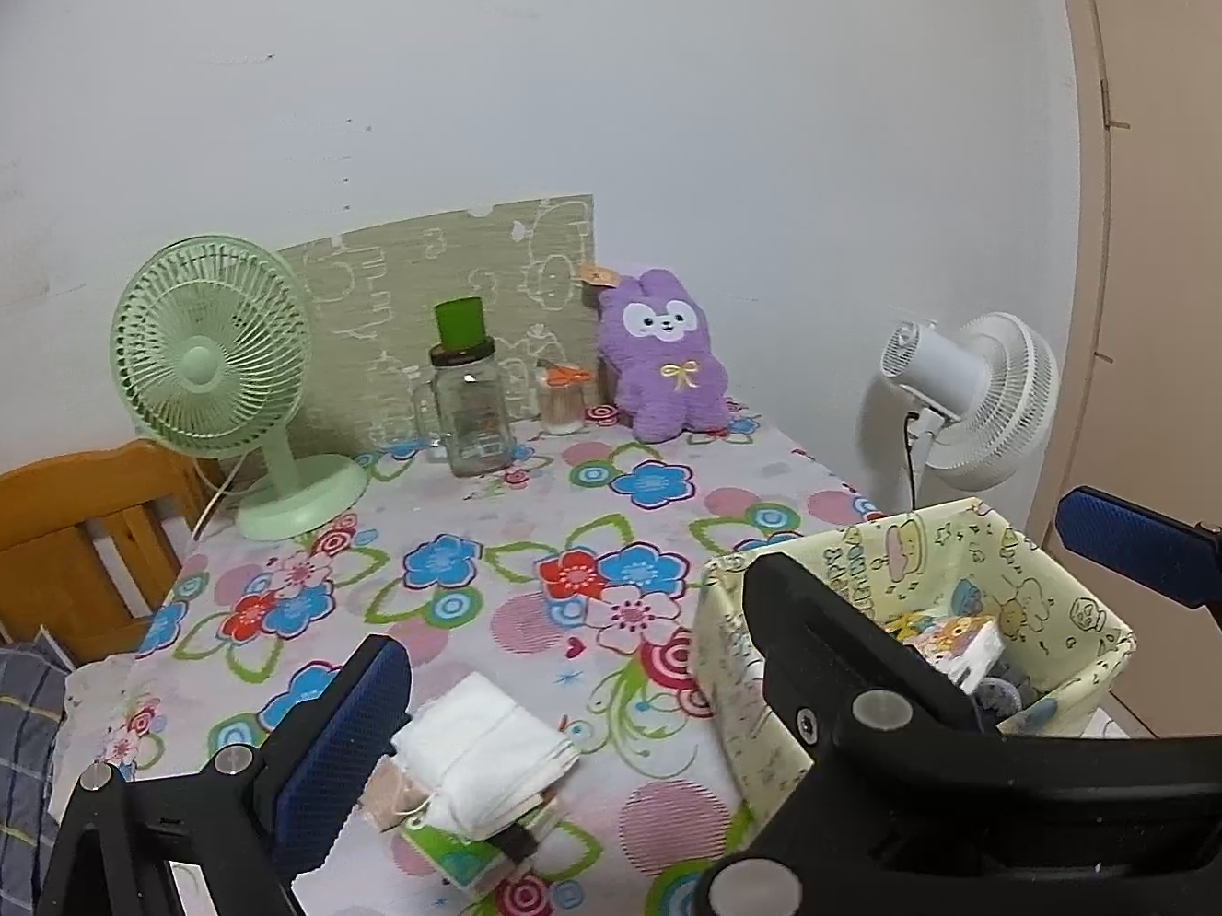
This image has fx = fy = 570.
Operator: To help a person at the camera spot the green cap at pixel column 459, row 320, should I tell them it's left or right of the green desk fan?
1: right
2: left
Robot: 1
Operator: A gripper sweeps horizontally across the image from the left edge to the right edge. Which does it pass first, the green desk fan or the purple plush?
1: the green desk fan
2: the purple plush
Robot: 1
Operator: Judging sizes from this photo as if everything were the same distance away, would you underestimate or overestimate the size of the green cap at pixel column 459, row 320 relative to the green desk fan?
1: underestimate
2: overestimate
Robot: 1
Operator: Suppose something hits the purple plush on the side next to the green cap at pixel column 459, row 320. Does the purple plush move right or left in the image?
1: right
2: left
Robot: 1
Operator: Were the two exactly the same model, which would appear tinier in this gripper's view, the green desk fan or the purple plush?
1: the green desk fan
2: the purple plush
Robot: 2
